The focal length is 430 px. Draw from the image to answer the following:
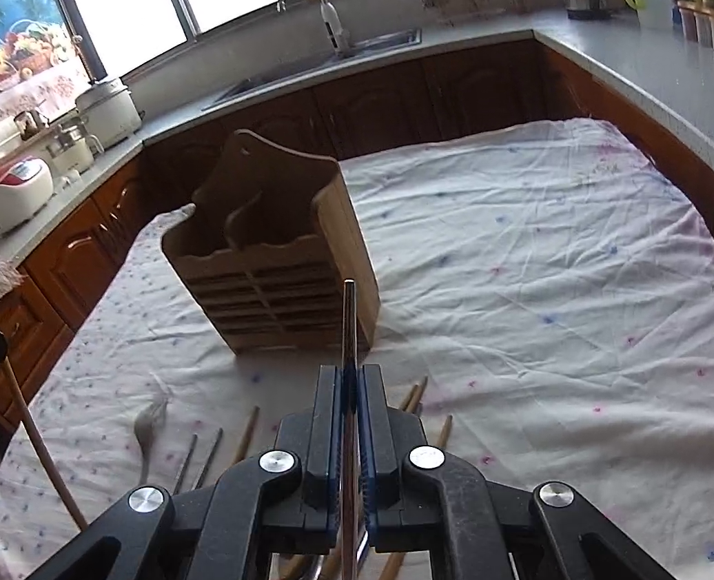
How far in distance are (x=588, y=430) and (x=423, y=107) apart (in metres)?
1.207

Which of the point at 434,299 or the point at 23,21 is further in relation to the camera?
the point at 23,21

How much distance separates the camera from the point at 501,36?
1.048 metres

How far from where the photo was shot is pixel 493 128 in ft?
4.133

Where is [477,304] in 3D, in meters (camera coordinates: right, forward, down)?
(0.103, 0.356, 0.013)

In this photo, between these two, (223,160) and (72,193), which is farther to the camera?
(72,193)

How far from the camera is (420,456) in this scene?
80 millimetres

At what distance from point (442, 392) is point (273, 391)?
0.466ft

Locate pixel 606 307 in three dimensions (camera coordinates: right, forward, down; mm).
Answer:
(203, 302, 17)

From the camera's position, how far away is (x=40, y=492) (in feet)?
1.031

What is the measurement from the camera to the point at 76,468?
33.1 cm

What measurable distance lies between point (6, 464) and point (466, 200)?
2.157ft

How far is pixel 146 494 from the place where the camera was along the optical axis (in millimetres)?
66

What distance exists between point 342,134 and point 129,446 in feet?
3.929

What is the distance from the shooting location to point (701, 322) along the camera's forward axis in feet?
0.822

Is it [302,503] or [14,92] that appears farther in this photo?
[14,92]

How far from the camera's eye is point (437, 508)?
71 millimetres
